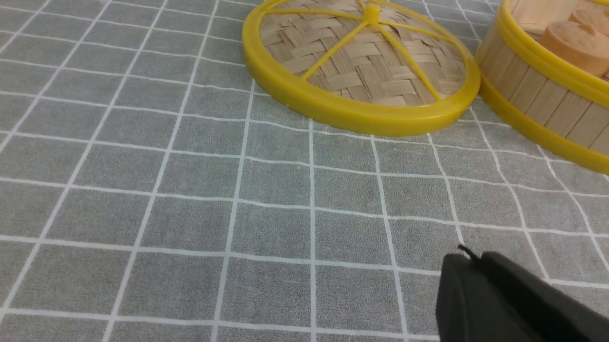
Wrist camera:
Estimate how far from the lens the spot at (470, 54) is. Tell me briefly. About 41.9 centimeters.
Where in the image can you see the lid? (361, 71)
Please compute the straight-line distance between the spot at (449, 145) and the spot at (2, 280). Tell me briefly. About 30.2 centimeters.
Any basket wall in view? Yes.
